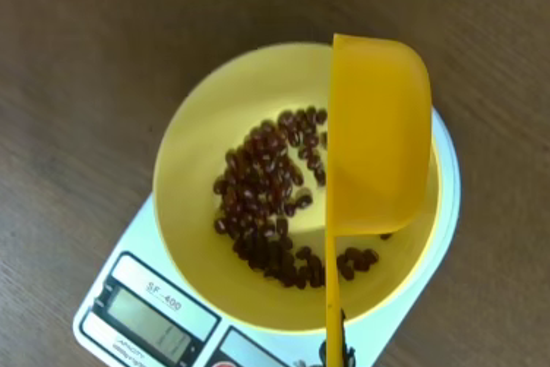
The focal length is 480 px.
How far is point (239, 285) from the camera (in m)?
0.22
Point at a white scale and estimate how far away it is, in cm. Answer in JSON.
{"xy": [212, 366], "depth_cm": 25.6}
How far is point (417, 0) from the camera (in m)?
0.28
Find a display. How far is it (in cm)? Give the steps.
Position in the image: (127, 309)
Edges: (111, 297), (183, 350)
Span in the image = √((183 − 111)² + (350 − 297)²) = 89 px
Real span ≈ 5.1 cm
Distance from the camera = focal length × real span / span in the image = 480 × 5.1 / 89 = 27.5 cm
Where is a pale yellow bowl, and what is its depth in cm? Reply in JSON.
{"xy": [271, 81], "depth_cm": 21.7}
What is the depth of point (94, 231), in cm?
28.8
